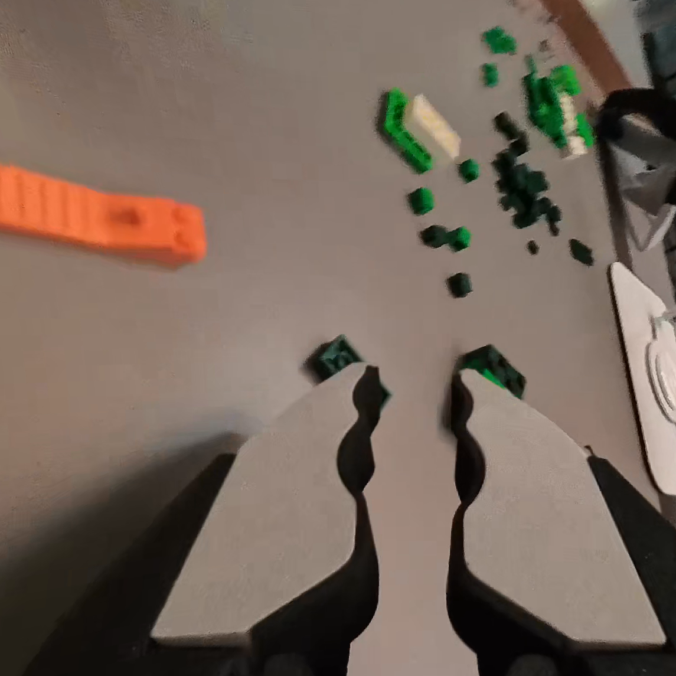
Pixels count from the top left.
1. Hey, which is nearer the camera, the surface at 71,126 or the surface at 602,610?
the surface at 602,610
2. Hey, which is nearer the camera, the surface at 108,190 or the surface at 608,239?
the surface at 108,190
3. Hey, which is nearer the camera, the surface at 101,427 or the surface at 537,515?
the surface at 537,515
